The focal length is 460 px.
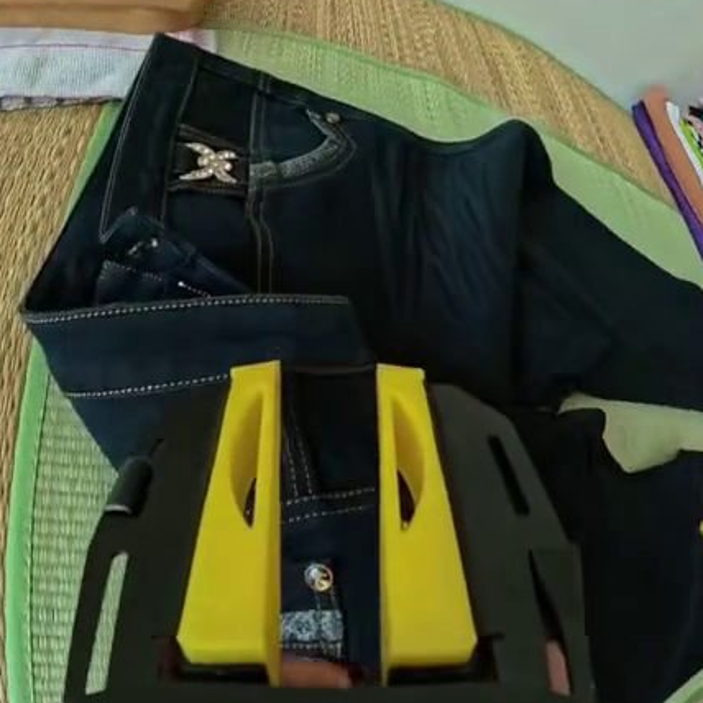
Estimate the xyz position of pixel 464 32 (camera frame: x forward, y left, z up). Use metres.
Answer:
(0.734, -0.210, 0.590)

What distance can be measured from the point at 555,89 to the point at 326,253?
76.4cm

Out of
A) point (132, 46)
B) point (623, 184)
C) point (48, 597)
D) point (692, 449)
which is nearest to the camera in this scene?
point (48, 597)

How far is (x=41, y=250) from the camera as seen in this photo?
29.8 cm

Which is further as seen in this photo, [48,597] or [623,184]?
[623,184]

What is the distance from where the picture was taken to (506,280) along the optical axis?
0.424m

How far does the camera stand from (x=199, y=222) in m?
0.331

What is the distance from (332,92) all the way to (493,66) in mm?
404

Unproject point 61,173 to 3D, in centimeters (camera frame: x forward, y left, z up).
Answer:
(32.5, 23.8, 15.2)

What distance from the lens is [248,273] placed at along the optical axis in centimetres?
33.1

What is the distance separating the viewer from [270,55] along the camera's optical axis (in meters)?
0.483

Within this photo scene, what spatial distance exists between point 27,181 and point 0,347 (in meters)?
0.148

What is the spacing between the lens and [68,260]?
27.8cm

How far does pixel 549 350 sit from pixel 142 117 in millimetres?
426

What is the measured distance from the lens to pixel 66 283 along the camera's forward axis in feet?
0.898

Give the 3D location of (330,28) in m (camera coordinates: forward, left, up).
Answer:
(0.563, 0.024, 0.451)

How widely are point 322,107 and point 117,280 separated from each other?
29.8 cm

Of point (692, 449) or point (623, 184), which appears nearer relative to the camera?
point (692, 449)

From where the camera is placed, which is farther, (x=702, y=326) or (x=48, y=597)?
(x=702, y=326)

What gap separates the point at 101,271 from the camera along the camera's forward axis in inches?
11.14

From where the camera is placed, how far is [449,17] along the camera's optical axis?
73.6cm

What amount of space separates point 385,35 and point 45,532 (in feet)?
2.416

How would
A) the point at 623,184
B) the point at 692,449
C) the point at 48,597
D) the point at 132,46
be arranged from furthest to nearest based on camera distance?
the point at 623,184 > the point at 692,449 > the point at 132,46 > the point at 48,597
